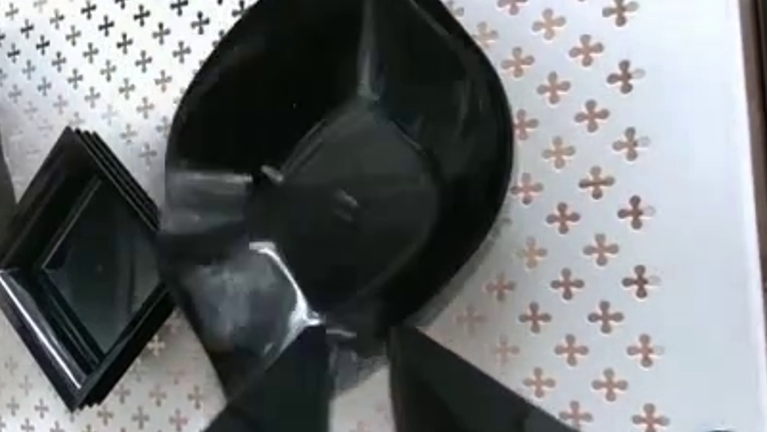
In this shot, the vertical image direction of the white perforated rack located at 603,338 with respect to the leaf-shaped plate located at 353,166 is down.
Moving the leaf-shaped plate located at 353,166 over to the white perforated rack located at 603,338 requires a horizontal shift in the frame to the right.
